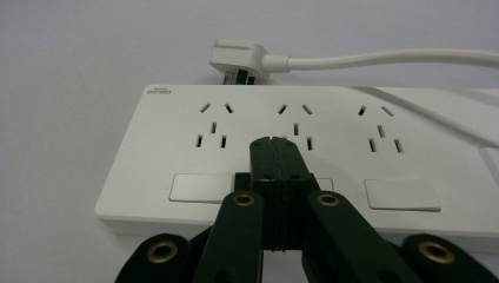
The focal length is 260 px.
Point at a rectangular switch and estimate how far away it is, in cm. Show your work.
Pixel: (195, 188)
Edges: (200, 175), (200, 202)
Apparent span = 202 − 175 = 27 px
Real span ≈ 1.3 cm
Depth = focal length × real span ÷ apparent span = 260 × 1.3 ÷ 27 = 12.5 cm
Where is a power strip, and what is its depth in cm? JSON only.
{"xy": [178, 146], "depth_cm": 13.0}
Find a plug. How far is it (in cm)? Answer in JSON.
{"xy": [239, 60], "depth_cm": 15.6}
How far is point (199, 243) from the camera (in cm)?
6.5
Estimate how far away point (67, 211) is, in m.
0.137
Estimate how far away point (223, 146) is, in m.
0.134
